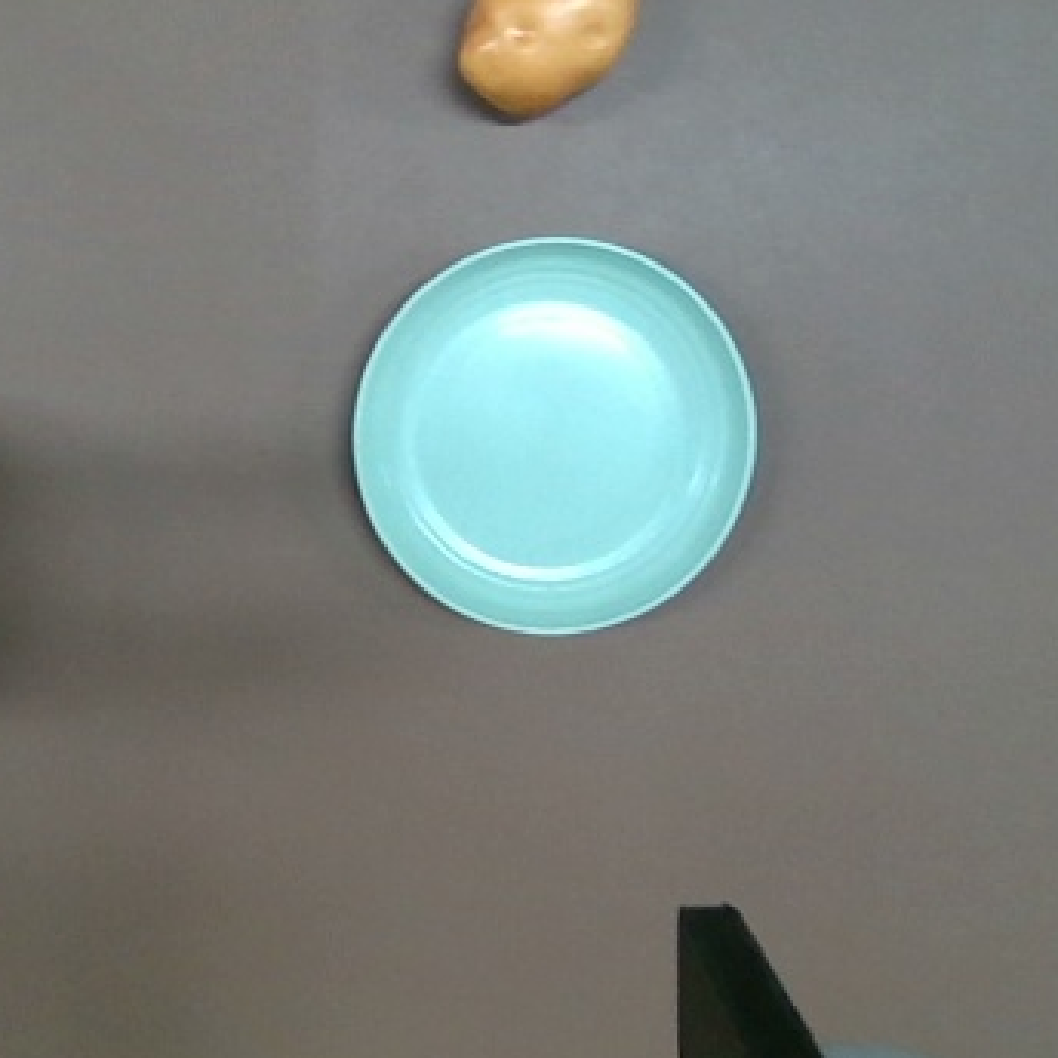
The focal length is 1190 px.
If you wanted to hide one of these under the other, which would go underneath, the mint-green plate seen at (555, 435) or the potato?

The potato

When resizing the outline of the mint-green plate seen at (555, 435) to match the potato, would a scale factor above 1 be an error?

Yes

